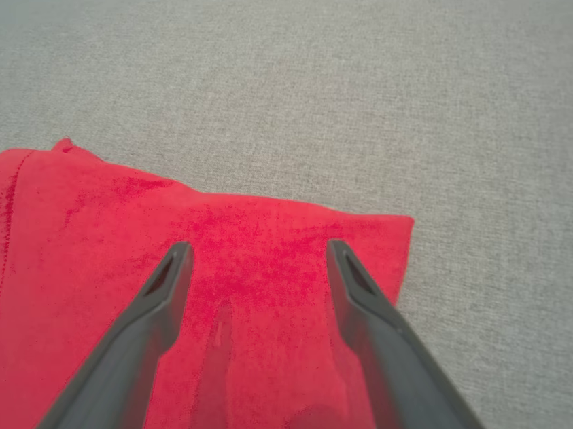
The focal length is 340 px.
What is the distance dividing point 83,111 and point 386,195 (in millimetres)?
227

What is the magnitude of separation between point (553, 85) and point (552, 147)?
0.05m

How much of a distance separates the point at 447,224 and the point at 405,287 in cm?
4.3

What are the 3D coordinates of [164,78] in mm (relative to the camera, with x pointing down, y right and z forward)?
(-106, -94, 252)

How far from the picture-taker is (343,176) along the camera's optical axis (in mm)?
203

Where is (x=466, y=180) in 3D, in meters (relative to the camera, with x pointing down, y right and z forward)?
(-0.019, 0.099, 0.200)

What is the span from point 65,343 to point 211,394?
76mm

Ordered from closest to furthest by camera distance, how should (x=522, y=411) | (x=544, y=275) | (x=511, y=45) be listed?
(x=522, y=411), (x=544, y=275), (x=511, y=45)

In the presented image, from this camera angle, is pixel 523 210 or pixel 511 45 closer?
pixel 523 210

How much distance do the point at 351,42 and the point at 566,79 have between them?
14.1 cm

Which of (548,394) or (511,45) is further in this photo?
(511,45)

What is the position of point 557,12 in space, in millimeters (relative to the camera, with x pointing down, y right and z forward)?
(-154, 206, 274)

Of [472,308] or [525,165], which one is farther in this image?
[525,165]

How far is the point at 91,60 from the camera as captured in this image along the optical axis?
27.3 centimetres

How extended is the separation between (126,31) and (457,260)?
320 millimetres

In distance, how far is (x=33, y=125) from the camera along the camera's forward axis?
24.1 centimetres

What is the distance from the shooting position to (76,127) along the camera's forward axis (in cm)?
23.6

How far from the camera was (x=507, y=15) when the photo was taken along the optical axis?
0.894 ft

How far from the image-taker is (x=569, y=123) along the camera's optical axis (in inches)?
8.52

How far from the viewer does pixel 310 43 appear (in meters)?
0.26

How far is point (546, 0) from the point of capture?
0.934ft

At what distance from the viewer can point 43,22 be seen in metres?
0.32

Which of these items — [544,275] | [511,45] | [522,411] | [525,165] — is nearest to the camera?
[522,411]
